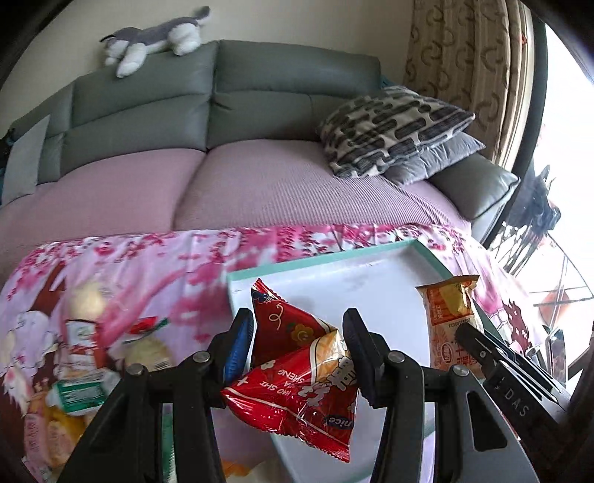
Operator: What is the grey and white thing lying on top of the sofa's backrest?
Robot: A stuffed toy animal
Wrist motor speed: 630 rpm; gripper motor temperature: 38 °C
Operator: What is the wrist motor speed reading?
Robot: 630 rpm
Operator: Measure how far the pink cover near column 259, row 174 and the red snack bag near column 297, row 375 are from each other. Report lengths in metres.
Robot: It's about 0.490 m.
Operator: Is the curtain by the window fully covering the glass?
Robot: No, the curtain is drawn to one side and daylight is coming in.
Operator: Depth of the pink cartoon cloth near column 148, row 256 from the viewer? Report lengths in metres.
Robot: The depth is 0.277 m.
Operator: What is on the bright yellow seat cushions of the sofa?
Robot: The seats are pinkish-purple, not yellow; patterned and grey pillows are on them
